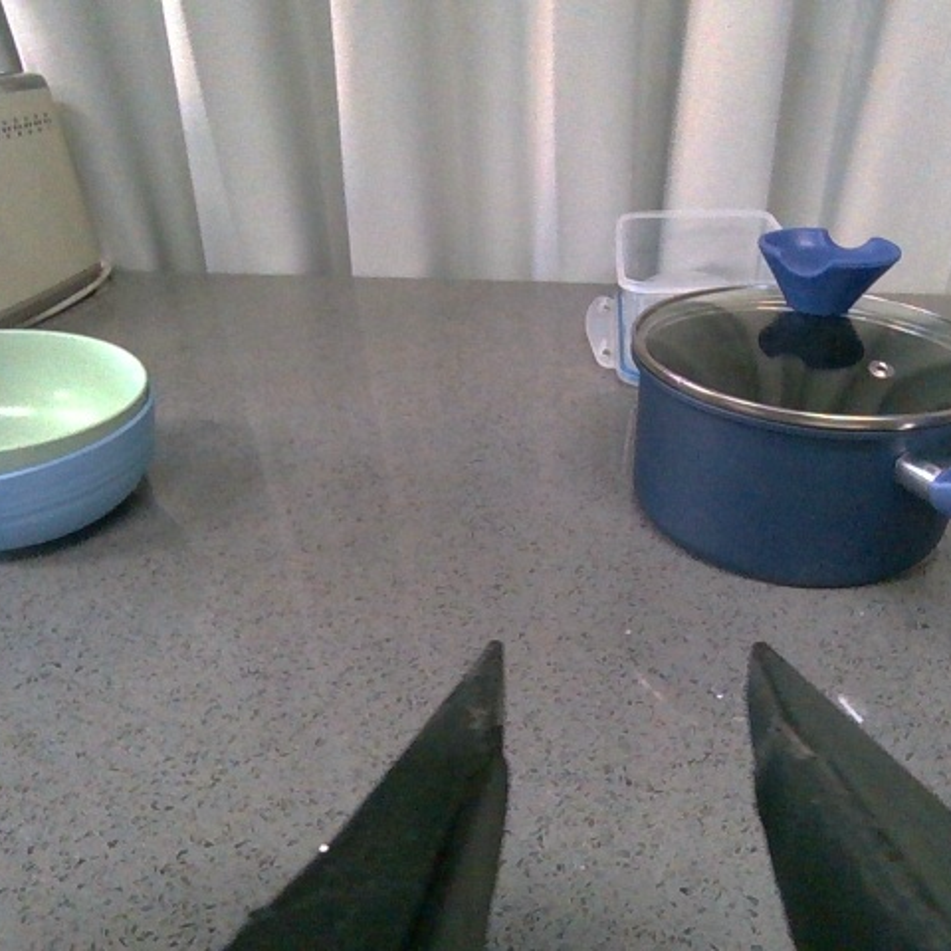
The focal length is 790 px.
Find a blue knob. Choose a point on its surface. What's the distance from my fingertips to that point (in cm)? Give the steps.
Where the fingertips would meet: at (607, 662), depth ≈ 10.0 cm
Blue knob: at (819, 276), depth ≈ 34.1 cm
Ahead = object depth - fingertip depth = 34.1 - 10.0 = 24.1 cm
Right of the fingertips ≈ 11.1 cm
Down from the fingertips ≈ -11.3 cm
Total distance = √(ahead² + right² + down²) = √(24.1² + 11.1² + (-11.3)²) = 28.8 cm
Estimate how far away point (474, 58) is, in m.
0.696
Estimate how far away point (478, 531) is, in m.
0.402
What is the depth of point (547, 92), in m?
0.685
